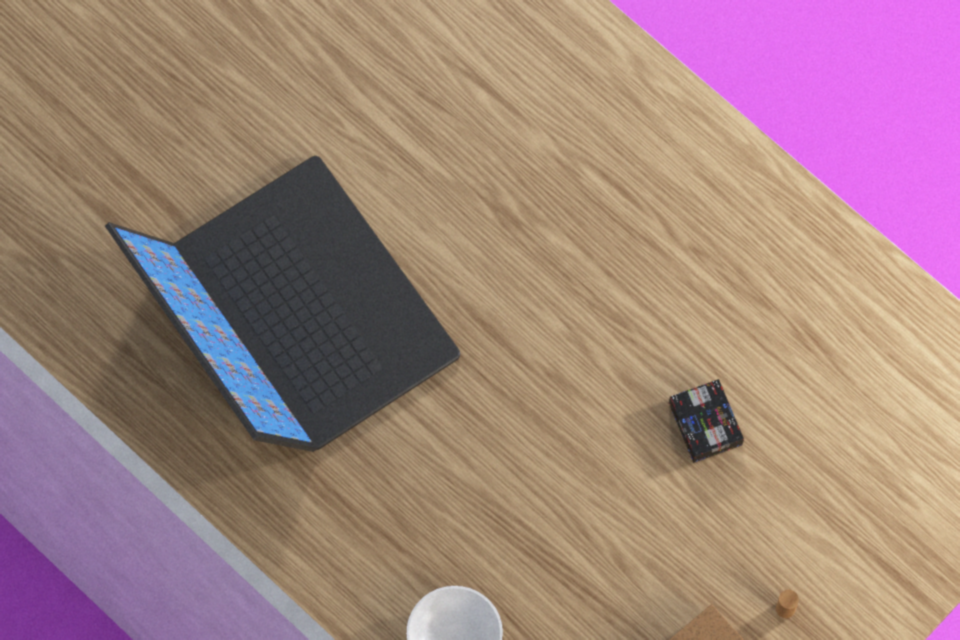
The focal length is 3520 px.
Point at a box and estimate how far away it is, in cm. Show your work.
Pixel: (706, 420)
Endpoints: (692, 388), (719, 453)
Span in the image = √((719 − 692)² + (453 − 388)²) = 70 px
Actual span ≈ 9.4 cm
Depth = focal length × actual span ÷ span in the image = 3520 × 9.4 ÷ 70 = 472.7 cm
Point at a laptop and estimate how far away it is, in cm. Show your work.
Pixel: (294, 309)
Endpoints: (227, 209), (370, 415)
Span in the image = √((370 − 227)² + (415 − 209)²) = 251 px
Actual span ≈ 34.8 cm
Depth = focal length × actual span ÷ span in the image = 3520 × 34.8 ÷ 251 = 488.0 cm
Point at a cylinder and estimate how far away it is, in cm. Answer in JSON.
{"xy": [787, 603], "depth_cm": 450.4}
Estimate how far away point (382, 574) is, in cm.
456.2
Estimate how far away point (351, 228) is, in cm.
470.9
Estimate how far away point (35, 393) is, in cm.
413.3
